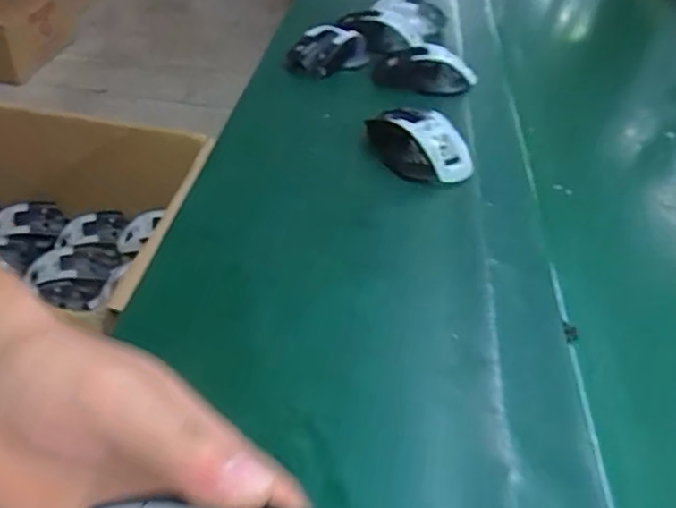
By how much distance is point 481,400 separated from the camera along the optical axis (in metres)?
0.339

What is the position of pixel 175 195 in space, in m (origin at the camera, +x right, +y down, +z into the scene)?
(-0.220, -0.079, 0.776)

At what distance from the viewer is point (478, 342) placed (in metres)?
0.368

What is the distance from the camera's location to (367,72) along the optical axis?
2.184ft

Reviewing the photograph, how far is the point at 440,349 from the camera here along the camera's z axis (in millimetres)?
365

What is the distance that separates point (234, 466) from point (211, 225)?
293 millimetres

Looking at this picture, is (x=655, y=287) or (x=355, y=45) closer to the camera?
(x=355, y=45)

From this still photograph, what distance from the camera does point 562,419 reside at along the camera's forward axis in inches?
13.19

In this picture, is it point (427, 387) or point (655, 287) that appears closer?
point (427, 387)

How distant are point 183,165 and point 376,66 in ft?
0.892

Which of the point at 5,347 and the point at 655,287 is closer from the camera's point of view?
the point at 5,347

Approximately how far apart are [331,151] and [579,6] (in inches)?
62.46

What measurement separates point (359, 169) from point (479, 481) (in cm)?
30.5

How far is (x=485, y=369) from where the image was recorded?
1.165ft

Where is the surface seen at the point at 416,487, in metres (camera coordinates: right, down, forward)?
(0.041, 0.122, 0.299)

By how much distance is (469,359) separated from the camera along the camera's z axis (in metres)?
0.360

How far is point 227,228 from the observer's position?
18.15 inches

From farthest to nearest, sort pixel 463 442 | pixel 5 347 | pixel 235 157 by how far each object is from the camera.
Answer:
pixel 235 157, pixel 463 442, pixel 5 347

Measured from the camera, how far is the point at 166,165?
0.762 m

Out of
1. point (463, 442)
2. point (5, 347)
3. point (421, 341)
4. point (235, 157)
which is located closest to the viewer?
point (5, 347)

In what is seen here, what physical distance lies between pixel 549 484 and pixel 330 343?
0.152 meters

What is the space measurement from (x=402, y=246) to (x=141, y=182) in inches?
19.98

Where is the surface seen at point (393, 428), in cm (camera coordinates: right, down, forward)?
(3.1, 9.8, 32.0)
